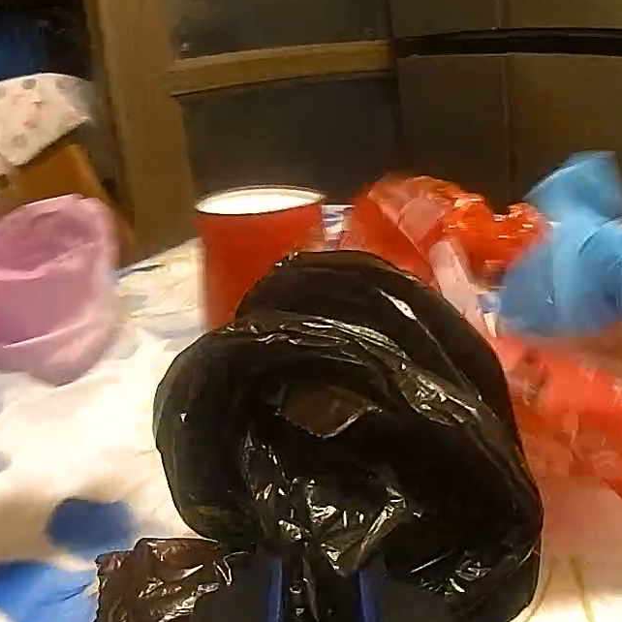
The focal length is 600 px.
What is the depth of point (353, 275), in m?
0.137
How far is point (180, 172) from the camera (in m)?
1.119
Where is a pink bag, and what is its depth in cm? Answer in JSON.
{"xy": [21, 295], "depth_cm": 13.7}
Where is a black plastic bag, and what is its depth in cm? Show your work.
Position in the image: (339, 430)
Opposite edges: (221, 543), (503, 378)
Size in the image = √((503 − 221)² + (543 − 378)²) = 327 px
Actual size ≈ 7.1 cm
Depth = focal length × actual size / size in the image = 600 × 7.1 / 327 = 13.0 cm
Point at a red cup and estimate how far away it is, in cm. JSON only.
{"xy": [248, 229], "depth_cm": 22.3}
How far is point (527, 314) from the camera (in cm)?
23.3
